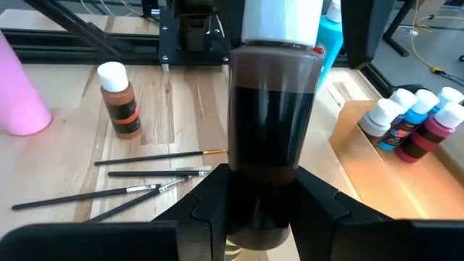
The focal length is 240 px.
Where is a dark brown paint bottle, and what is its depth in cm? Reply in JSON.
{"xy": [276, 64], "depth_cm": 7.2}
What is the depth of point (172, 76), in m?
0.412
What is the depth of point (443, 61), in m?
2.596
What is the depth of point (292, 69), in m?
0.073
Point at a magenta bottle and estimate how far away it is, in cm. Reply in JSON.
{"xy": [442, 122], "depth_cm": 30.3}
